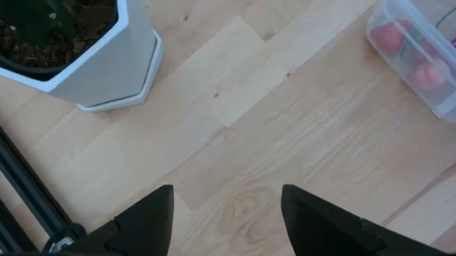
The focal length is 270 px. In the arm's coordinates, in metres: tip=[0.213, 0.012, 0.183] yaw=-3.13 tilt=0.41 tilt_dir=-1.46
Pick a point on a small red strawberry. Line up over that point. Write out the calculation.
Small red strawberry: pixel (387, 36)
Going straight down, the gripper lands at: (223, 179)
Gap right in the picture ≈ 0.162 m
Gap up in the picture ≈ 0.141 m
Picture right, in the arm's axes = (cos(yaw), sin(yaw)) = (cos(-3.13), sin(-3.13)) = (-1.000, -0.012)
Picture up, in the arm's axes = (-sin(yaw), cos(yaw)) = (0.012, -1.000)
Move = gap right * picture right + gap up * picture up = 0.162 * (-1.000, -0.012) + 0.141 * (0.012, -1.000) = (-0.160, -0.143) m
Target = tip + move = (0.213, 0.012) + (-0.160, -0.143) = (0.053, -0.131) m
Length of the move = sqrt((-0.160)^2 + (-0.143)^2) = 0.215 m
Lined up before the move (within 0.02 m)? 0.215 >= 0.02, so no
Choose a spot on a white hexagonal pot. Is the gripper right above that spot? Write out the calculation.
White hexagonal pot: pixel (104, 82)
Going straight down, the gripper lands at: (223, 179)
Gap right in the picture ≈ -0.103 m
Gap up in the picture ≈ 0.087 m
Picture right, in the arm's axes = (cos(yaw), sin(yaw)) = (cos(-3.13), sin(-3.13)) = (-1.000, -0.012)
Picture up, in the arm's axes = (-sin(yaw), cos(yaw)) = (0.012, -1.000)
Move = gap right * picture right + gap up * picture up = -0.103 * (-1.000, -0.012) + 0.087 * (0.012, -1.000) = (0.104, -0.086) m
Target = tip + move = (0.213, 0.012) + (0.104, -0.086) = (0.317, -0.074) m
Length of the move = sqrt(0.104^2 + (-0.086)^2) = 0.135 m
Lined up (within 0.02 m)? 0.135 >= 0.02, so no
